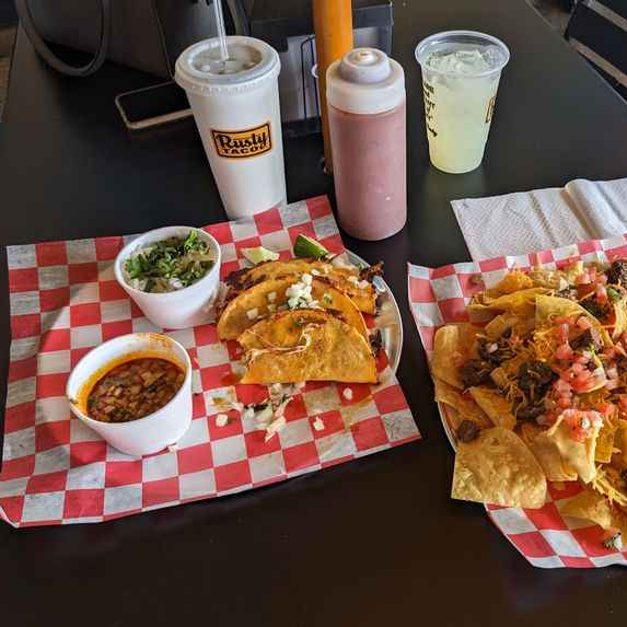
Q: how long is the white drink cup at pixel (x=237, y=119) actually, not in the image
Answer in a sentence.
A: The true length of the white drink cup at pixel (x=237, y=119), not its pixel size, is 6.0 inches.
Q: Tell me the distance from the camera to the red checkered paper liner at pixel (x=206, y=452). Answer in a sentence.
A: The distance from the camera to the red checkered paper liner at pixel (x=206, y=452) is 26.0 inches.
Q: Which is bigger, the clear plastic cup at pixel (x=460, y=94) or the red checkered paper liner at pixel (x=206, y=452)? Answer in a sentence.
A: The larger object between the red checkered paper liner at pixel (x=206, y=452) and the clear plastic cup at pixel (x=460, y=94) turns out to be the red checkered paper liner.
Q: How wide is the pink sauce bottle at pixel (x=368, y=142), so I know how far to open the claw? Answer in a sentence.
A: A grasp on the pink sauce bottle at pixel (x=368, y=142) requires a jaw opening of about 2.3 inches.
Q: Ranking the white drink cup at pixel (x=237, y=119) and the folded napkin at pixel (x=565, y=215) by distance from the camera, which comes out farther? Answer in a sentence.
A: Depth comparison of the white drink cup at pixel (x=237, y=119) and the folded napkin at pixel (x=565, y=215): the farther is the folded napkin.
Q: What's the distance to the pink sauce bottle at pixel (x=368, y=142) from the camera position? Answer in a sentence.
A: The estimated depth of the pink sauce bottle at pixel (x=368, y=142) from the camera is 29.4 inches.
